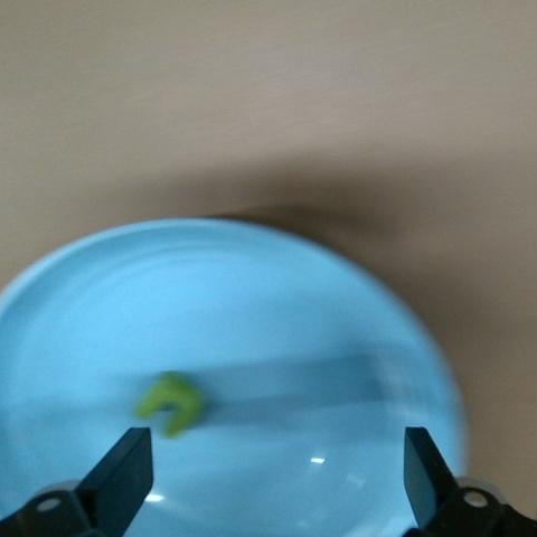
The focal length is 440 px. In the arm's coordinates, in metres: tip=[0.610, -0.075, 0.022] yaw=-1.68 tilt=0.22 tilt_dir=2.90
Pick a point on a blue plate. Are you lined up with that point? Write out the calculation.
Blue plate: at (311, 364)
Spot straight below the gripper: (283, 406)
Gap right in the image ≈ 0.013 m
Gap up in the image ≈ 0.020 m
Image right, in the arm's axes = (cos(yaw), sin(yaw)) = (cos(-1.68), sin(-1.68)) = (-0.109, -0.994)
Image up, in the arm's axes = (-sin(yaw), cos(yaw)) = (0.994, -0.109)
Move = gap right · image right + gap up · image up = 0.013 · (-0.109, -0.994) + 0.020 · (0.994, -0.109) = (0.018, -0.015) m
Goal = tip + move = (0.610, -0.075) + (0.018, -0.015) = (0.628, -0.090) m
Length of the move = √(0.018² + (-0.015)²) = 0.023 m
Lined up (within 0.02 m)? 0.023 ≥ 0.02, so no
